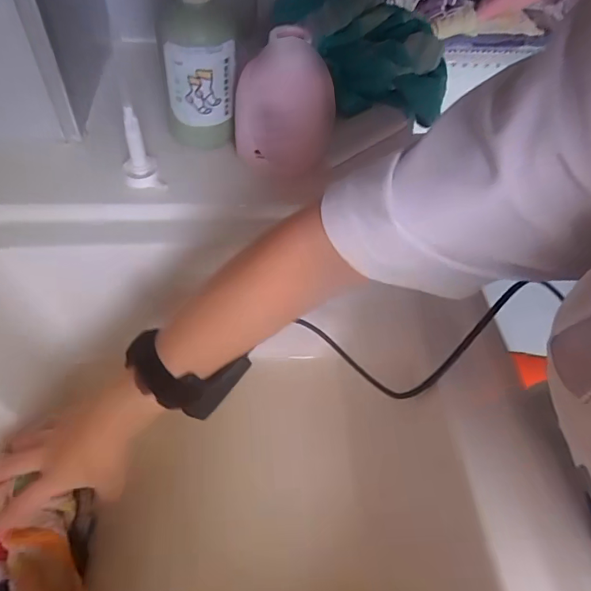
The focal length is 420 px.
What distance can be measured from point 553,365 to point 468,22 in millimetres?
1870

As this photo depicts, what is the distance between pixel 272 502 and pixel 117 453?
0.659 feet

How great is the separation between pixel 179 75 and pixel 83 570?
17.82 inches

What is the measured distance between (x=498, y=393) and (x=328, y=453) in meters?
0.192

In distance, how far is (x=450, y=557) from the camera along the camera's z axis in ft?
1.448

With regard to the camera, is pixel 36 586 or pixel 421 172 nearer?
pixel 421 172

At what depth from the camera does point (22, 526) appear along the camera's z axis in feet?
1.177

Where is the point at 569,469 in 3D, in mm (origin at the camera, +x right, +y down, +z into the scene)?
(207, 131, 366)

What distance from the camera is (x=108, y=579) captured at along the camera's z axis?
390 millimetres

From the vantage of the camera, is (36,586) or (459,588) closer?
(36,586)

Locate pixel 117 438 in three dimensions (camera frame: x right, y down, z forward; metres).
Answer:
(-0.139, 0.110, 0.324)

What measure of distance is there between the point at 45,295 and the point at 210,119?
0.785 ft

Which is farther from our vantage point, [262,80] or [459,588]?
[459,588]

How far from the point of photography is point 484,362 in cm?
39.6

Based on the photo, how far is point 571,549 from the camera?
0.345 meters

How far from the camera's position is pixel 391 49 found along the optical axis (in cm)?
47.7

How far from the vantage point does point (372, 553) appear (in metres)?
0.449

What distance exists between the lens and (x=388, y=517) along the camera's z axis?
1.535 ft

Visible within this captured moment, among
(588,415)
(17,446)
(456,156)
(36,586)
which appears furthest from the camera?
(17,446)

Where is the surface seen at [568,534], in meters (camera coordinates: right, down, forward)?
(0.195, 0.171, 0.350)

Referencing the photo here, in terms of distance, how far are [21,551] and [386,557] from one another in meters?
0.334

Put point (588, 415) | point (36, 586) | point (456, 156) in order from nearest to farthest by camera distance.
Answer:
point (456, 156)
point (588, 415)
point (36, 586)

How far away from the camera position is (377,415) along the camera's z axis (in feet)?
1.635
